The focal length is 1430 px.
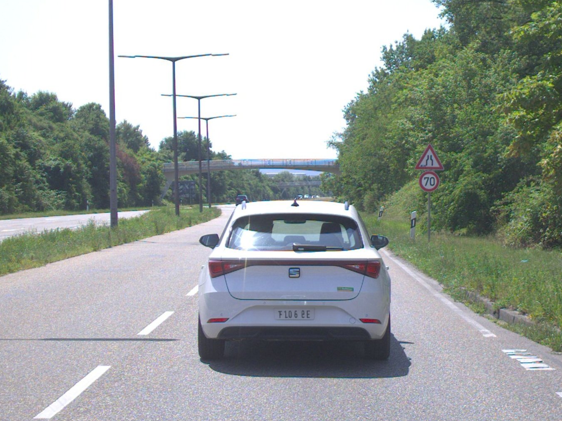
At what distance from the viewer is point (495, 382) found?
1172cm

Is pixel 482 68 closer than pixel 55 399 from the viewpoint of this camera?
No

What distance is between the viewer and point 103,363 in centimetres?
1292

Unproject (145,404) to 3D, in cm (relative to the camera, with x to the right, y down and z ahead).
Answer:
(-99, 141, 1049)

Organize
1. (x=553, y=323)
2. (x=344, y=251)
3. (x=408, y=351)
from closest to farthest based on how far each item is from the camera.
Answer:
1. (x=344, y=251)
2. (x=408, y=351)
3. (x=553, y=323)

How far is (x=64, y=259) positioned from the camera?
3152 cm

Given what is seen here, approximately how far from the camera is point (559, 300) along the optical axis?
1727 centimetres

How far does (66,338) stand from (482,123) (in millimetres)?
37974

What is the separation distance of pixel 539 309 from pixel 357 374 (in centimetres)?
532

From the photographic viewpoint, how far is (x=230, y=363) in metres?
12.1

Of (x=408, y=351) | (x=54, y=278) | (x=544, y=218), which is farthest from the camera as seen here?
(x=544, y=218)

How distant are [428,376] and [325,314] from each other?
4.01 feet

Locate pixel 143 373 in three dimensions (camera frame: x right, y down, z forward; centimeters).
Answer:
(-117, 138, 1225)

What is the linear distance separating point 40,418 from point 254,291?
7.89ft

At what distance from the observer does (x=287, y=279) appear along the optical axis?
11629 millimetres

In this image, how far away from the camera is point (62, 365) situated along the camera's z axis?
1280 centimetres

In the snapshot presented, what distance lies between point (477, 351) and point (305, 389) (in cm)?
318

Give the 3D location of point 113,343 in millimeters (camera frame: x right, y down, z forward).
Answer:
(-1697, 1348, 14594)

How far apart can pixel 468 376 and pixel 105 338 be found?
15.4ft

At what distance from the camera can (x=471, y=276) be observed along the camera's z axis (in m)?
22.9

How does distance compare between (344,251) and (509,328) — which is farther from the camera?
(509,328)

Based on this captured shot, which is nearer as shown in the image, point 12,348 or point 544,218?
point 12,348

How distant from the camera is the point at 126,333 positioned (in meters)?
15.7
